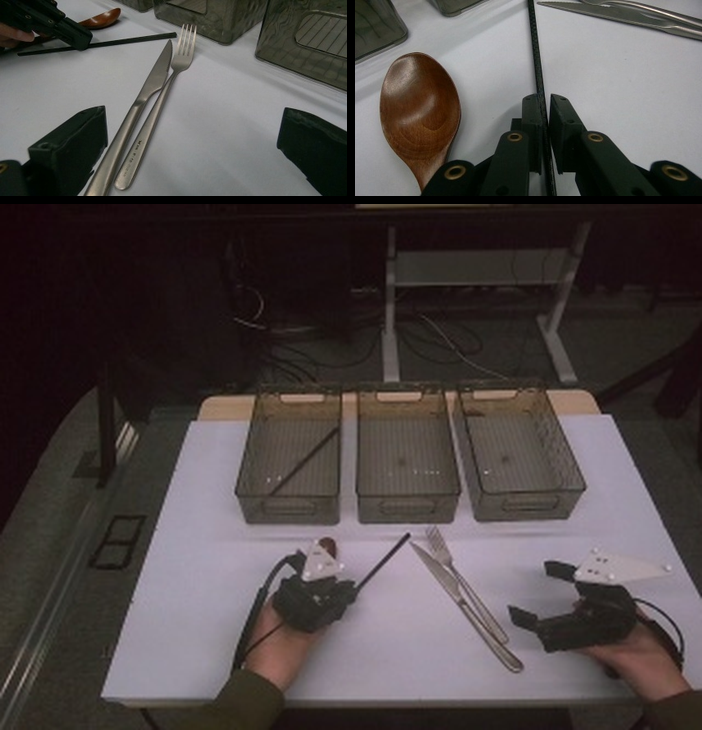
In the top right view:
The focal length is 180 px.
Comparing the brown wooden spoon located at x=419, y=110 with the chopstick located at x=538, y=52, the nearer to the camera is the brown wooden spoon.
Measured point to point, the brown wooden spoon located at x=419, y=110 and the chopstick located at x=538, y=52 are 9 centimeters apart.
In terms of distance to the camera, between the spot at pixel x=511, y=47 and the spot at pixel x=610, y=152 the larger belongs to the spot at pixel x=511, y=47.
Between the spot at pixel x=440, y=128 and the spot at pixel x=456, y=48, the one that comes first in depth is the spot at pixel x=440, y=128.
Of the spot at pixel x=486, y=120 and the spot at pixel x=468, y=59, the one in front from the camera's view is the spot at pixel x=486, y=120.
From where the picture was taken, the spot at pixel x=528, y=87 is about 13 centimeters away.
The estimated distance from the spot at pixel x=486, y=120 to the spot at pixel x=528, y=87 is 4 centimeters.
